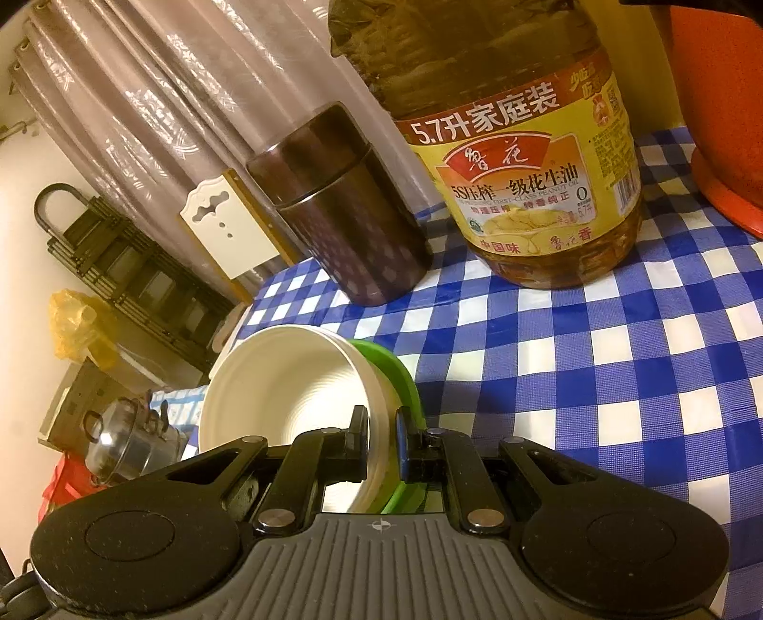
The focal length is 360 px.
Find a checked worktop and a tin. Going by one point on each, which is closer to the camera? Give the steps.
Checked worktop: at (595, 358), depth: about 20.6 cm
Tin: at (344, 210), depth: about 31.0 cm
Depths: 20.6 < 31.0
Answer: checked worktop
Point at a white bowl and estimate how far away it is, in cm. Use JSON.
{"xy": [282, 387], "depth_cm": 20.1}
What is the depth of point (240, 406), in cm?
18.9
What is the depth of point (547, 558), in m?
0.04
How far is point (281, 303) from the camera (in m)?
0.50
